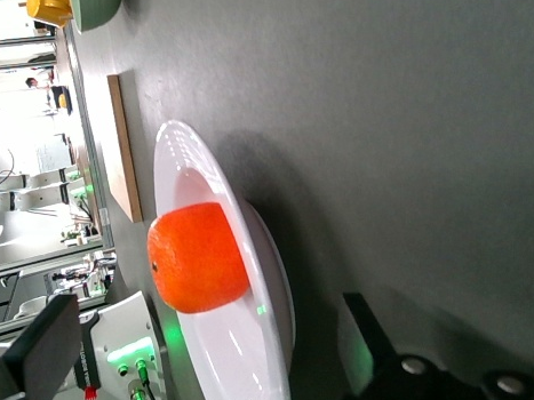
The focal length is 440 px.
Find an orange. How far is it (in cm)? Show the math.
Location: (194, 257)
Opposite edges: (178, 209), (212, 309)
Size in pixels = √((212 − 178)² + (309 − 209)²) = 106 px
Actual size ≈ 6.3 cm
Distance from the camera = focal length × actual size ÷ size in pixels = 440 × 6.3 ÷ 106 = 26.2 cm
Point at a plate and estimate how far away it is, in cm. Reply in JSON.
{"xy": [232, 350], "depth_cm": 30.5}
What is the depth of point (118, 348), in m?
0.768
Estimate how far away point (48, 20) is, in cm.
93.9
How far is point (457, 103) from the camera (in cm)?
12.0
